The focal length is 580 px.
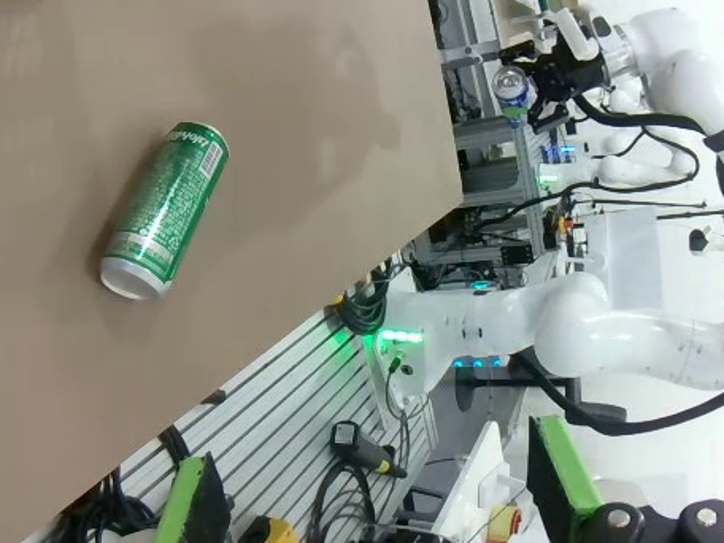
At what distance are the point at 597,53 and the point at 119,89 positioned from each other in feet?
2.086

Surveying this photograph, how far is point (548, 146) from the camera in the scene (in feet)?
9.473

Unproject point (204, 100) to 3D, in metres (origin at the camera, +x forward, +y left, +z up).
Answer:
(0.484, 0.140, 0.152)

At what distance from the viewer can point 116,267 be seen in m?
0.364

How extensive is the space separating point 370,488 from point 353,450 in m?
0.149

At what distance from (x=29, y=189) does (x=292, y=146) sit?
0.317 metres

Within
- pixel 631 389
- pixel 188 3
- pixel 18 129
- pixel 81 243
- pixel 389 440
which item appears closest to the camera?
pixel 18 129

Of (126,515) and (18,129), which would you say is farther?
(126,515)

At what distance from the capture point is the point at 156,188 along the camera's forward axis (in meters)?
0.385

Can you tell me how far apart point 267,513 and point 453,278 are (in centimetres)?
241.2

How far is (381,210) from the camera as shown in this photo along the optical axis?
77.7 cm

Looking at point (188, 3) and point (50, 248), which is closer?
point (50, 248)

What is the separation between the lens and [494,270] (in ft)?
9.478

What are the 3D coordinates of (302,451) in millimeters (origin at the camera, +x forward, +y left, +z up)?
(817, 87, -265)

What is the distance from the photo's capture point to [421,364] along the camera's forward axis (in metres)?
1.007

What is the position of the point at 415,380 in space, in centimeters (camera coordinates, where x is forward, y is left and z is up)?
(102.5, -9.6, -19.6)

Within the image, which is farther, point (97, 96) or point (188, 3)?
point (188, 3)

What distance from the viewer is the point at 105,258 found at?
0.359 m

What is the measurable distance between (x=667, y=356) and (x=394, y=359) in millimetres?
463

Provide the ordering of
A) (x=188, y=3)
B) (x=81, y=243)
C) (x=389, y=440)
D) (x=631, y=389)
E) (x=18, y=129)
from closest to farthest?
(x=18, y=129)
(x=81, y=243)
(x=188, y=3)
(x=389, y=440)
(x=631, y=389)

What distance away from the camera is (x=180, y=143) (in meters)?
0.406

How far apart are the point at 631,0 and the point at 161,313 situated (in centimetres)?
419.5

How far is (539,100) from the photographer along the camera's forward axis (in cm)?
79.9
